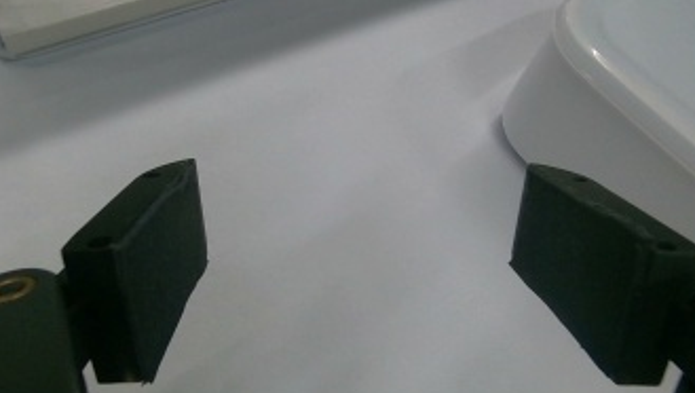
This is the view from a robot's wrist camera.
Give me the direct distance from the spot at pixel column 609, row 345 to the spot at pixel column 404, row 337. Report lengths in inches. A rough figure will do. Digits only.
3
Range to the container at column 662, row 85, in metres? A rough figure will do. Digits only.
0.15
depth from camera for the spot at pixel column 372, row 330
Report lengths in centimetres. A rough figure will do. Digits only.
16
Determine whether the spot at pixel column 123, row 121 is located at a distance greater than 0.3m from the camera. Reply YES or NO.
NO
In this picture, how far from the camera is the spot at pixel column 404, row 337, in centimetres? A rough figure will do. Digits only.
16
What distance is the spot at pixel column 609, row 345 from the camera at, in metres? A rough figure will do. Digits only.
0.08
